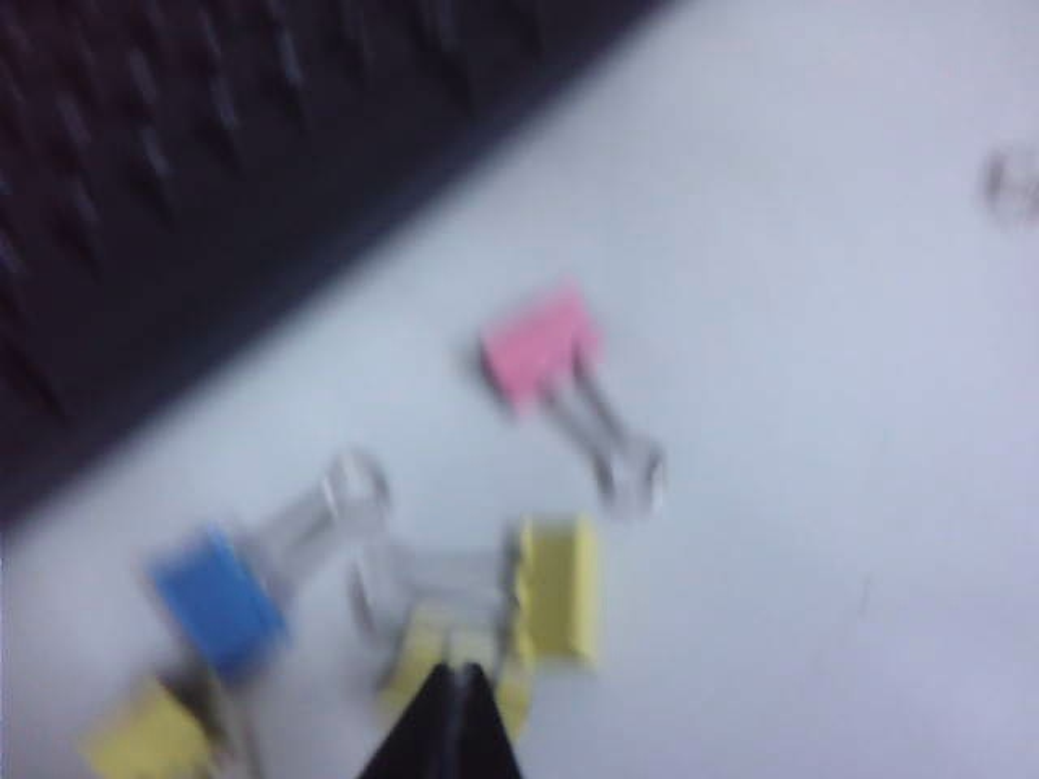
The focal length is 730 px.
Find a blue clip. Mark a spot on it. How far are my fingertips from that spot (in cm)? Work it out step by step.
Where the fingertips would meet: pixel (461, 687), depth: about 9.5 cm
Blue clip: pixel (216, 596), depth: about 14.7 cm
Forward = object depth - fingertip depth = 14.7 - 9.5 = 5.2 cm
Right of the fingertips: about -5.4 cm
Down from the fingertips: about 0.3 cm
Straight-line distance = sqrt(forward^2 + right^2 + down^2) = sqrt(5.2^2 + (-5.4)^2 + 0.3^2) = 7.5 cm
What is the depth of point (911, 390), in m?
0.165
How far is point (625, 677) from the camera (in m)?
0.145
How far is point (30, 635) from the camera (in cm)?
15.3
